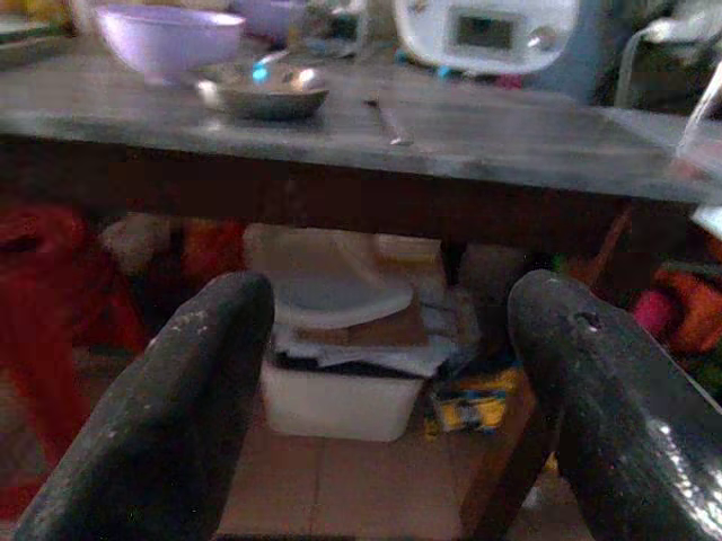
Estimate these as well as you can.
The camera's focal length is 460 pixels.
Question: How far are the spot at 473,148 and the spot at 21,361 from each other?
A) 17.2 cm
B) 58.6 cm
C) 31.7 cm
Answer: B)

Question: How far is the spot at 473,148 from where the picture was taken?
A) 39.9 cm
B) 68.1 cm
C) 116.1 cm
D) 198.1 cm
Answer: A)

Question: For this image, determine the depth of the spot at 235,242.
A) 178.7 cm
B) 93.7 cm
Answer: B)

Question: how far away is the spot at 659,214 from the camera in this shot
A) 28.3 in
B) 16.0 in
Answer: B)

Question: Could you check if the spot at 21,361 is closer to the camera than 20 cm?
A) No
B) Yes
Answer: A)

